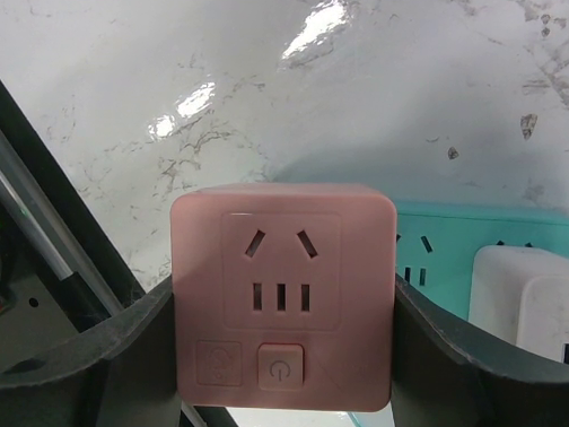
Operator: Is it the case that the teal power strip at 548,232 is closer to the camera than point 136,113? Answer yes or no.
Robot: yes
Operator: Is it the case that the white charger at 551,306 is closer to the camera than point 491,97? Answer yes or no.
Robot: yes
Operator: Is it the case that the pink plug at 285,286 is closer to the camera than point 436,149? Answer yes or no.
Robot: yes
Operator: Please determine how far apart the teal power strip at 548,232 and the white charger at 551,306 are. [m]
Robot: 0.060
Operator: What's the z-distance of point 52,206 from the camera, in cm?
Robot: 26.2
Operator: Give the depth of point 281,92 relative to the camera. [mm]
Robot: 210
